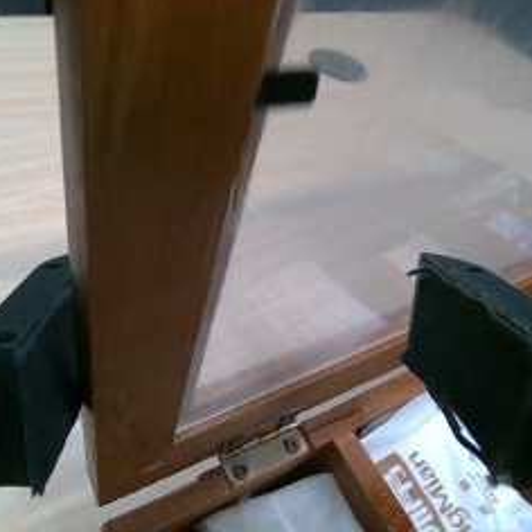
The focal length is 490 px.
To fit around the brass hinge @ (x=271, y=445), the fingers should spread 0.4 inches.
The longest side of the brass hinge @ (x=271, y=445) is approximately 0.9 inches.
